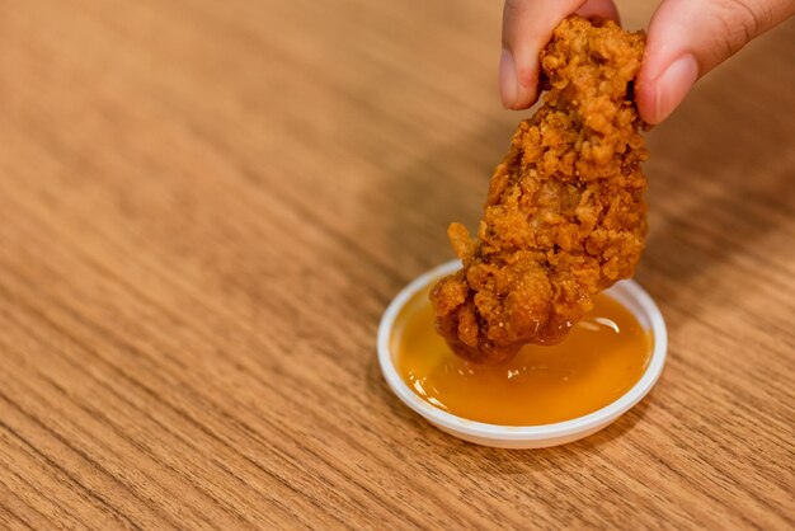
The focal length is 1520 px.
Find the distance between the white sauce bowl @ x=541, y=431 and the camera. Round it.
Around 35 cm.

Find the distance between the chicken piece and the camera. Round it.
Around 35 cm.

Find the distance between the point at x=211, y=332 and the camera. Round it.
Around 40 cm.

